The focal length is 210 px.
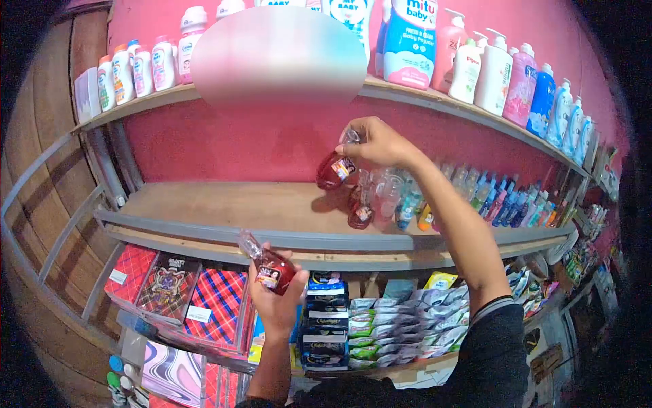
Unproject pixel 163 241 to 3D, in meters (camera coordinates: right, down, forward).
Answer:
(-0.403, 0.098, 0.427)

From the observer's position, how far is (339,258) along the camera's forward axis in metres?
0.445

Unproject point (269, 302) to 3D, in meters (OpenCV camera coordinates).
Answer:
(-0.072, 0.146, 0.278)

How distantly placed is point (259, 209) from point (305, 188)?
6.03 inches

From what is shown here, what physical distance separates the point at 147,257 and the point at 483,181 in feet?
3.846

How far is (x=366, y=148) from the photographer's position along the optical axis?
0.984 ft

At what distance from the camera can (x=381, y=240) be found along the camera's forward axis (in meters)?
0.397

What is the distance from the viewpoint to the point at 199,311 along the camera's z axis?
0.499 metres

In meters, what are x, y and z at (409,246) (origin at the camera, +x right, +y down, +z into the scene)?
(0.191, 0.090, 0.398)

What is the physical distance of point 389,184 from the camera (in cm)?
45.9

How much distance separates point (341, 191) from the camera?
0.635 m

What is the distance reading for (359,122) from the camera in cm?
33.0

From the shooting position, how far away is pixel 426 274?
0.716 m

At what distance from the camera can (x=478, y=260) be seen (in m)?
0.230

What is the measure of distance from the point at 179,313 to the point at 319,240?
18.65 inches
